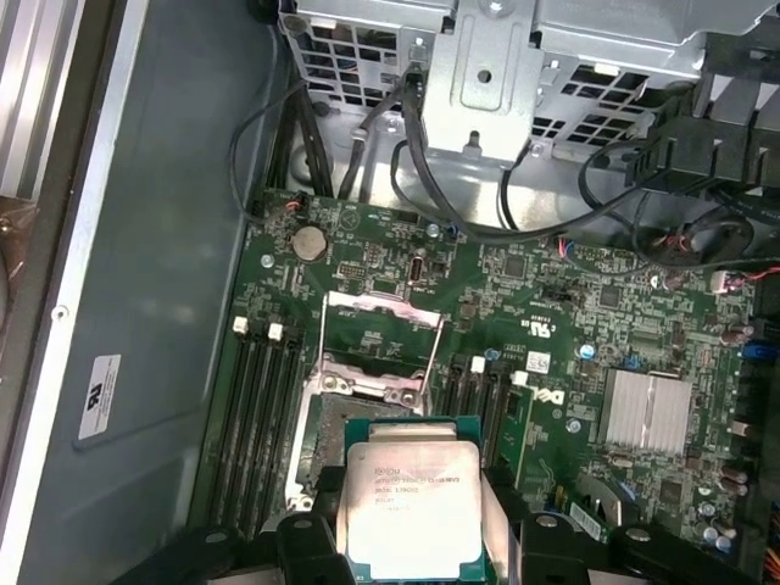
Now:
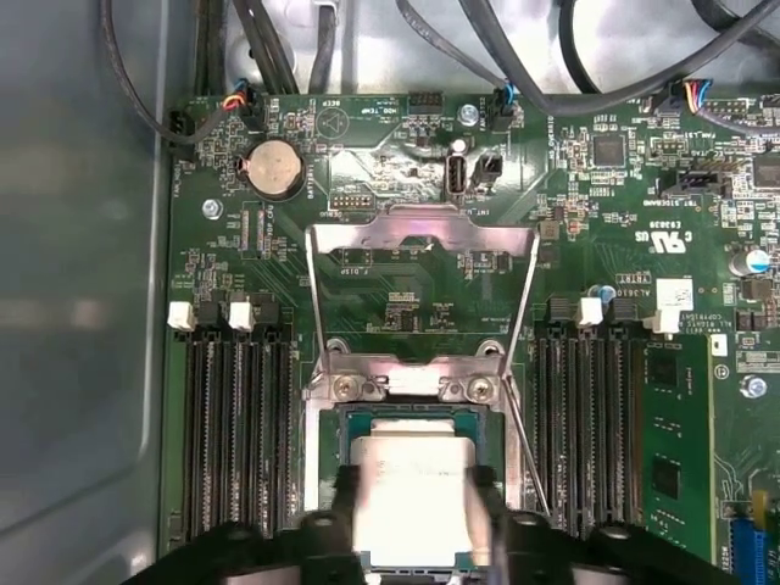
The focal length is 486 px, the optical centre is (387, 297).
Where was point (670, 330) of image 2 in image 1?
[520, 384]
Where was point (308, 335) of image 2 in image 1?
[312, 348]
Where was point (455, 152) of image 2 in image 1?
[417, 256]
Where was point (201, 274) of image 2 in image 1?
[253, 299]
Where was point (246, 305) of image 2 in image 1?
[280, 326]
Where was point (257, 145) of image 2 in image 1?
[301, 227]
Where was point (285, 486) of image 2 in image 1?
[283, 436]
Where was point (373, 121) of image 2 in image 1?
[374, 223]
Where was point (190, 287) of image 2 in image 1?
[245, 305]
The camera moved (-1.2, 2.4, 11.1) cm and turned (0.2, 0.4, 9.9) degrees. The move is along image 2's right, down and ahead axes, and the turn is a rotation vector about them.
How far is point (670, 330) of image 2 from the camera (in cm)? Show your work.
Same point in image 1: (520, 384)
Lens distortion: small
Corrected for the turn = (520, 384) rotated by (-0.2, -0.4, -9.9) degrees = (530, 362)
Disparity in x = 530 - 670 = -140 px
Pixels from centre = 530 - 387 = 143 px
Depth = (focal length * move right - pixels from centre * move ahead) / disparity = (486 * (-1.2) - 143 * 11.1) / (-140) = (-583.2 - 1587.3) / (-140) = -2170.5 / (-140) = 15.5 cm
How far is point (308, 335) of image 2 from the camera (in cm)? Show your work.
Same point in image 1: (312, 348)
Lens distortion: small
Corrected for the turn = (312, 348) rotated by (-0.2, -0.4, -9.9) degrees = (319, 362)
Disparity in y = 362 - 335 = 27 px
Pixels from centre = 362 - 297 = 65 px
Depth = (focal length * move down - pixels from centre * move ahead) / disparity = (486 * 2.4 - 65 * 11.1) / 27 = (1166.4 - 721.5) / 27 = 444.9 / 27 = 16.5 cm
